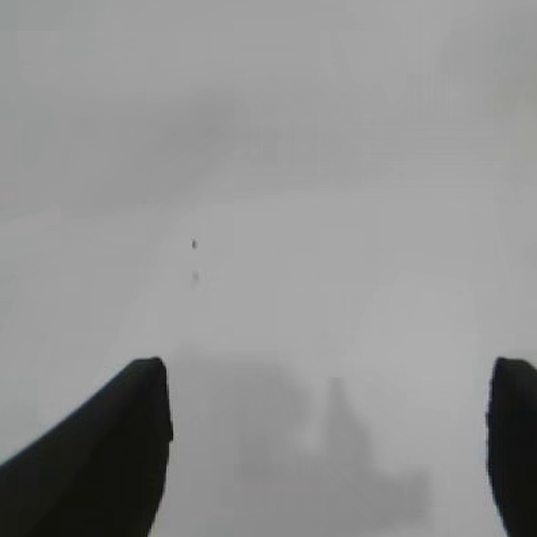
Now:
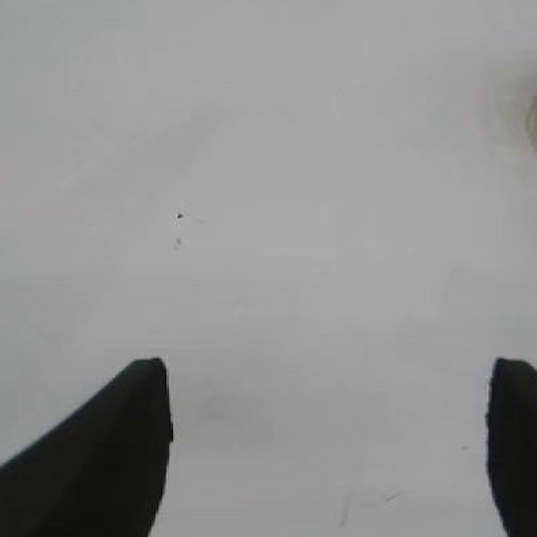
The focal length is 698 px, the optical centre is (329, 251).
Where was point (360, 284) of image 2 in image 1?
[386, 203]
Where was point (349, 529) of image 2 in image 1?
[368, 478]
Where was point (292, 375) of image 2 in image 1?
[311, 311]
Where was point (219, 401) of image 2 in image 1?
[233, 338]
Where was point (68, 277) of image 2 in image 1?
[60, 187]
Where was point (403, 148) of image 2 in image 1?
[444, 19]
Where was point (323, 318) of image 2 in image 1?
[345, 244]
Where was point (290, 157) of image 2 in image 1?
[307, 31]
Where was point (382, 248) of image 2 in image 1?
[412, 157]
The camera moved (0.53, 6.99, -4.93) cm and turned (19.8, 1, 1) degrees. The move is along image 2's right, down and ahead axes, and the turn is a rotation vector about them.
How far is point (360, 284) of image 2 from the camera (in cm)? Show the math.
Same point in image 1: (386, 203)
Lens distortion: small
Corrected for the turn = (386, 203) rotated by (-19.8, -1, -1) degrees = (377, 448)
Parallax in y = 448 - 284 = 164 px
Pixels from centre = 448 - 251 = 197 px
Depth = (focal length * move down - pixels from centre * move ahead) / parallax = (698 * 6.99 - 197 * (-4.93)) / 164 = (4879.02 - (-971.21)) / 164 = 5850.23 / 164 = 35.7 cm
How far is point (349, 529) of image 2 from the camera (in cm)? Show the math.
Same point in image 1: (368, 478)
Lens distortion: small
Corrected for the turn = (368, 478) rotated by (-19.8, -1, -1) degrees = (370, 791)
Parallax in y = 791 - 529 = 262 px
Pixels from centre = 791 - 251 = 540 px
Depth = (focal length * move down - pixels from centre * move ahead) / parallax = (698 * 6.99 - 540 * (-4.93)) / 262 = (4879.02 - (-2662.2)) / 262 = 7541.22 / 262 = 28.8 cm
